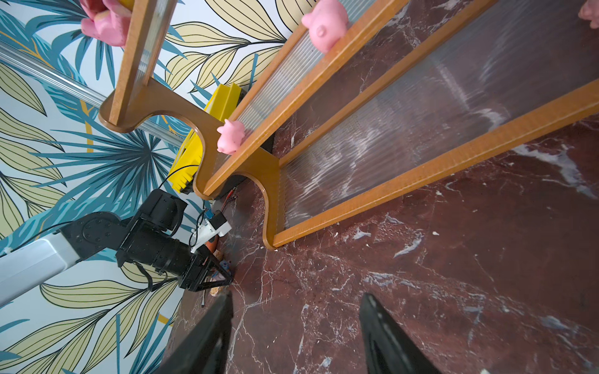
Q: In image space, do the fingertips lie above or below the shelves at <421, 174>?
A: The fingertips appear below the shelves at <421, 174> in the photo.
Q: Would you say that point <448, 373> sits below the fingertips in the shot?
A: Yes.
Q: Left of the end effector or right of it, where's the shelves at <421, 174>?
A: Going by the photo, right.
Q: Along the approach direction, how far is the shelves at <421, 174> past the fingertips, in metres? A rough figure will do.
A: 0.14 m.
